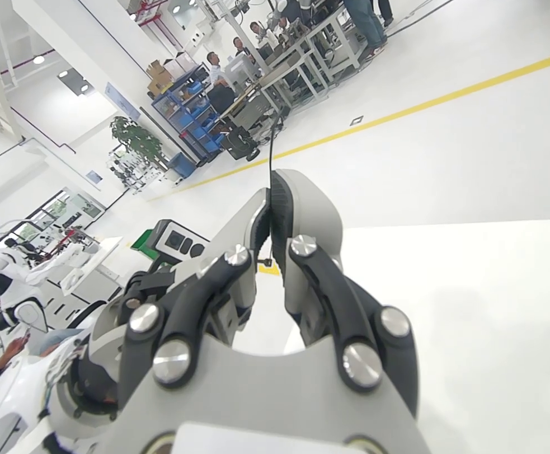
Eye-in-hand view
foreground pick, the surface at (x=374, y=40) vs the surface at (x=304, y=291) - the surface at (x=304, y=291)
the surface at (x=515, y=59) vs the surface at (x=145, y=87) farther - the surface at (x=145, y=87)
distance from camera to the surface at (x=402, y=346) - 0.07 m
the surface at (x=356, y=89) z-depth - 2.90 m
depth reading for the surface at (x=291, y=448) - 0.05 m
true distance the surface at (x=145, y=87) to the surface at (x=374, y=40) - 4.03 m
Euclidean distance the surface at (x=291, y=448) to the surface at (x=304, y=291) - 0.04 m
